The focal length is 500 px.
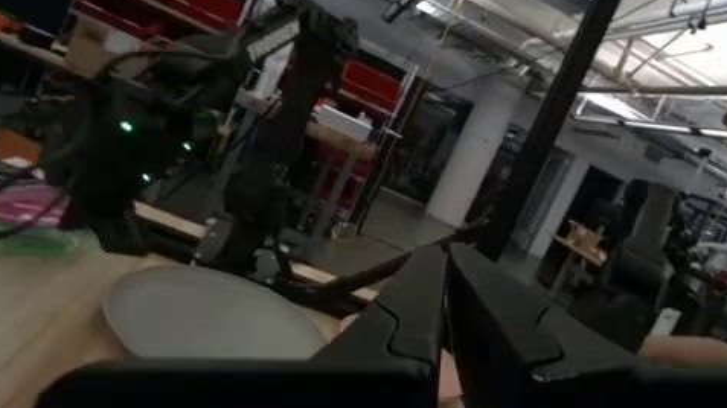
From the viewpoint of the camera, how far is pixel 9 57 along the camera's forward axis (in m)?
2.88

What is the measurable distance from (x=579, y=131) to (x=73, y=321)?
5.27m

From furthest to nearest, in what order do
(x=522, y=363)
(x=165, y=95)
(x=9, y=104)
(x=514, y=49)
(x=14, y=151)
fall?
(x=514, y=49)
(x=9, y=104)
(x=14, y=151)
(x=165, y=95)
(x=522, y=363)

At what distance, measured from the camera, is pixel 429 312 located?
0.240 ft

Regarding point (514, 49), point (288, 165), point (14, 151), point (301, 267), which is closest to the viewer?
point (288, 165)

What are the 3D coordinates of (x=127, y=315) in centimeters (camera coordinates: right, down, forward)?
(-25.5, 12.1, 56.4)

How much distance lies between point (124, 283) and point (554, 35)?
4.74m

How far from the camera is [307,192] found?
11.603ft

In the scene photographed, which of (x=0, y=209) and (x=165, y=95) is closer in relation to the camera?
(x=165, y=95)

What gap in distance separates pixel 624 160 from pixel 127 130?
213.11 inches

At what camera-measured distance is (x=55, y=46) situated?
2.83 meters

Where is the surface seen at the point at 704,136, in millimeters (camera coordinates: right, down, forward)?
(3395, -671, 4579)

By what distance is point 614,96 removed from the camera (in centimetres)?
490.2

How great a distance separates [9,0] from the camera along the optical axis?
3.52 metres

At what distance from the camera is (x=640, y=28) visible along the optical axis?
3.31 meters

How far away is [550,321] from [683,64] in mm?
4967

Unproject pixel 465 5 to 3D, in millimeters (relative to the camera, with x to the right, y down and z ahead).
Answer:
(1021, -1987, 4780)

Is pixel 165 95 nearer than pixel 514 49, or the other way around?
pixel 165 95

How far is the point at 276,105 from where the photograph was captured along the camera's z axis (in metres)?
0.73

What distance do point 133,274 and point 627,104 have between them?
17.679 ft

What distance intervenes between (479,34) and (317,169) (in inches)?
101.32

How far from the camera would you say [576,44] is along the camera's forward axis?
72.8cm

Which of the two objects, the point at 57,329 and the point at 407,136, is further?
the point at 407,136
